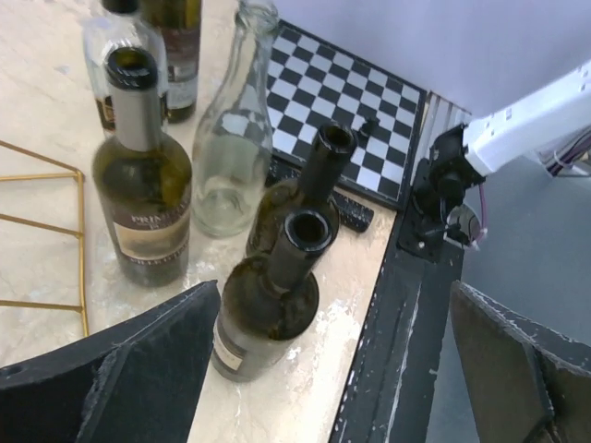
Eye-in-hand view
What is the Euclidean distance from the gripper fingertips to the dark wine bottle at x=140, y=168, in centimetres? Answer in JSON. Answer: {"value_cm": 22.0}
